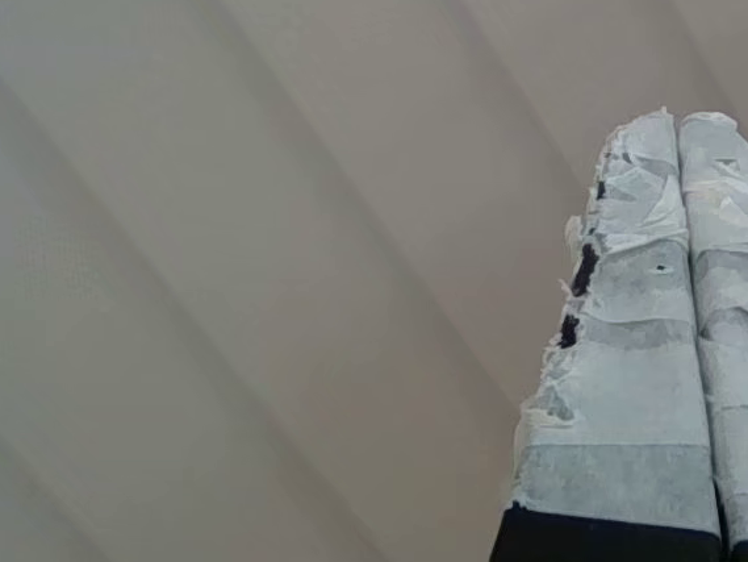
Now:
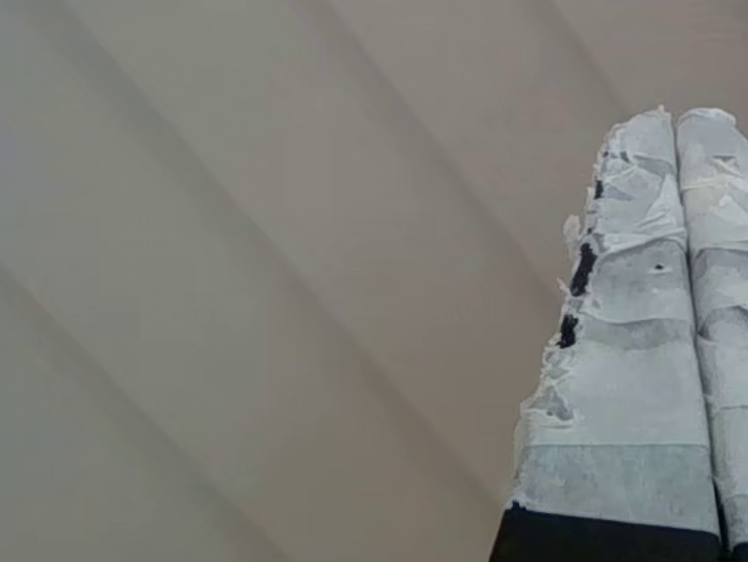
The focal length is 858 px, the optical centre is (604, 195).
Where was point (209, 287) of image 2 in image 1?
[349, 251]
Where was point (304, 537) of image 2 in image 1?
[410, 506]
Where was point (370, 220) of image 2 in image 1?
[502, 201]
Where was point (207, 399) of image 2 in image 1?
[335, 359]
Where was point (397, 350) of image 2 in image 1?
[515, 331]
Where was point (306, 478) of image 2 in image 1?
[418, 447]
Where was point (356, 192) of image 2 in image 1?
[493, 173]
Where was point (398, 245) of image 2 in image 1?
[527, 228]
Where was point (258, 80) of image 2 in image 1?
[414, 58]
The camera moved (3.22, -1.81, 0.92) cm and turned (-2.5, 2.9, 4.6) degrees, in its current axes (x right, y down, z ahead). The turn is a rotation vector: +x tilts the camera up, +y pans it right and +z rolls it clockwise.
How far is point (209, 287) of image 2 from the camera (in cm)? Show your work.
Match in image 1: (349, 251)
Lens distortion: small
Without the rotation = (349, 251) rotated by (2.5, -2.9, -4.6) degrees = (306, 236)
Parallax in x = 306 − 209 = 97 px
Pixels from centre = 306 − 604 = -298 px
Depth = (focal length × move right − pixels from centre × move ahead) ÷ parallax = (858 × 3.22 − (-298) × 0.92) ÷ 97 = (2762.76 − (-274.16)) ÷ 97 = 3036.92 ÷ 97 = 31.3 cm
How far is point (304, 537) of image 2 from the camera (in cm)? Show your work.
Match in image 1: (410, 506)
Lens distortion: small
Without the rotation = (410, 506) rotated by (2.5, -2.9, -4.6) degrees = (391, 484)
Parallax in x = 391 − 304 = 87 px
Pixels from centre = 391 − 604 = -213 px
Depth = (focal length × move right − pixels from centre × move ahead) ÷ parallax = (858 × 3.22 − (-213) × 0.92) ÷ 87 = (2762.76 − (-195.96)) ÷ 87 = 2958.72 ÷ 87 = 34.0 cm
